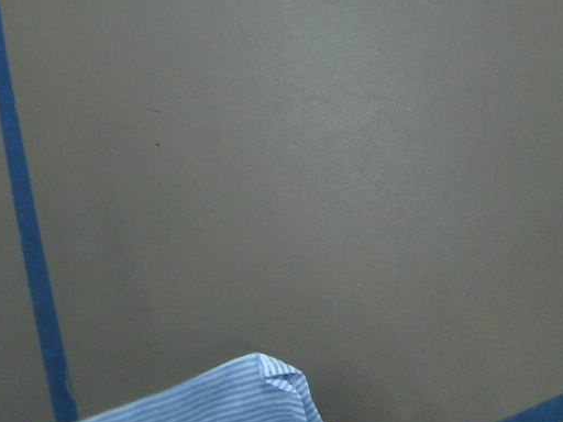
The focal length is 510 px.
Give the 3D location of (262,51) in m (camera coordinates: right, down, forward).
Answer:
(-0.011, -0.092, 0.290)

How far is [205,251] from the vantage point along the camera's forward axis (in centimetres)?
24.9

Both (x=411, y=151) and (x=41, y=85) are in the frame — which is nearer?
(x=411, y=151)

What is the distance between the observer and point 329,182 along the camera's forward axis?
256 millimetres

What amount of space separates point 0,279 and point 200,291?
10.0 centimetres

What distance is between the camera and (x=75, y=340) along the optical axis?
0.24 m

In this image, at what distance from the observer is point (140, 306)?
9.49 inches

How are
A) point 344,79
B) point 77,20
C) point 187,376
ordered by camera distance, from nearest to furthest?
point 187,376, point 344,79, point 77,20

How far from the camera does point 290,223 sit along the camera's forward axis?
9.85 inches

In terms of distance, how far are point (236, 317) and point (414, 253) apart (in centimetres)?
8.8

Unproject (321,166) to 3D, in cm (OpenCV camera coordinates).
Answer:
(2.1, -2.3, 26.0)

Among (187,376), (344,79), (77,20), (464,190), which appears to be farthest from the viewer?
(77,20)

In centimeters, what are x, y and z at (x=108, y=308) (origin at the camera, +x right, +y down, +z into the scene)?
(-8.1, 4.6, 24.2)

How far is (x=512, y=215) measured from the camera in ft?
0.79

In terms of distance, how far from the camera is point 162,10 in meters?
0.31

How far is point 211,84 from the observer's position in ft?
0.93

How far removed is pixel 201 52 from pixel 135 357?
0.560 feet

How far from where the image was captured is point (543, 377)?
0.703 feet

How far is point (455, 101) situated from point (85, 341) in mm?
220

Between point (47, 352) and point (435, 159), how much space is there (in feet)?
0.68

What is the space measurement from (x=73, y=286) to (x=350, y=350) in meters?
0.13

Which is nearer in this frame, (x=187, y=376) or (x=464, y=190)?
(x=187, y=376)

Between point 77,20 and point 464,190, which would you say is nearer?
point 464,190
